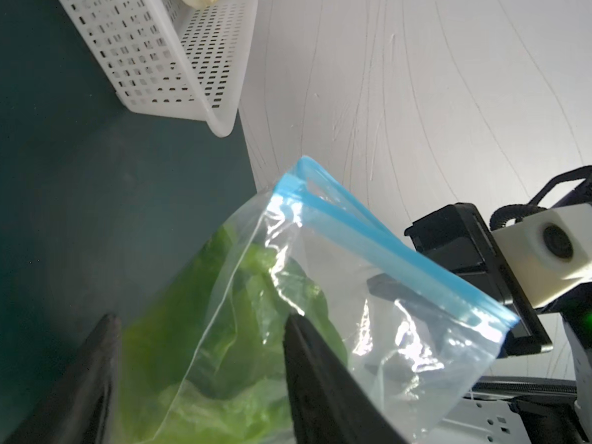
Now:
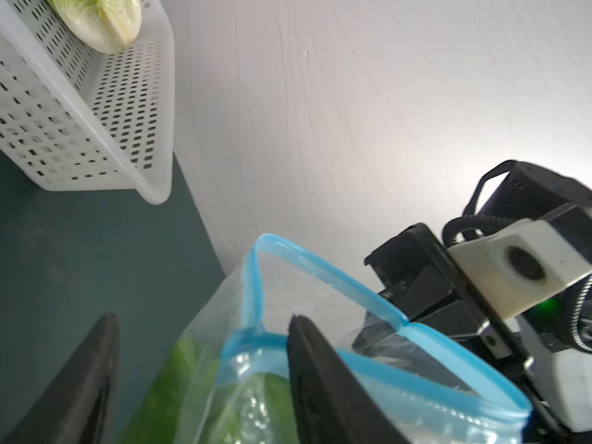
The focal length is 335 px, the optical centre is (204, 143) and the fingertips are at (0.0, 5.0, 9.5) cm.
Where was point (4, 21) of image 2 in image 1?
out of view
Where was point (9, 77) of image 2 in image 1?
[122, 3]
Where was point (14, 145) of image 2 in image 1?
[112, 65]
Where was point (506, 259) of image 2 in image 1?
[540, 237]
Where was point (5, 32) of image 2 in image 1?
out of view
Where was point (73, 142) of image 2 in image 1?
[159, 67]
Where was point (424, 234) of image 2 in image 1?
[469, 211]
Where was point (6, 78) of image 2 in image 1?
[119, 3]
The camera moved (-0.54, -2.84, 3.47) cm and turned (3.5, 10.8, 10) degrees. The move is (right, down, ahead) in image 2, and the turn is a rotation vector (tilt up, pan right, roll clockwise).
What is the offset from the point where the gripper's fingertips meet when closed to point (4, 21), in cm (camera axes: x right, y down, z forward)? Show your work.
In image 1: out of view, so can't triangulate
Depth ≈ 15.6 cm
Right of the camera ≈ -9.3 cm
Down from the camera ≈ -5.3 cm
From the fingertips = (right, down, depth) - fingertips = (-9.3, -5.3, 15.6) - (0.0, 5.0, 9.5) = (-9.3, -10.3, 6.1) cm
Between the fingers? no
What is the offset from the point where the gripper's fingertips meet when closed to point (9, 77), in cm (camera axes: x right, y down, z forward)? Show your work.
In image 1: (122, 3)
Lens distortion: small, but non-square pixels can throw off triangulation
Depth ≈ 19.1 cm
Right of the camera ≈ -11.1 cm
Down from the camera ≈ -3.5 cm
From the fingertips = (right, down, depth) - fingertips = (-11.1, -3.5, 19.1) - (0.0, 5.0, 9.5) = (-11.1, -8.5, 9.6) cm
Between the fingers? no
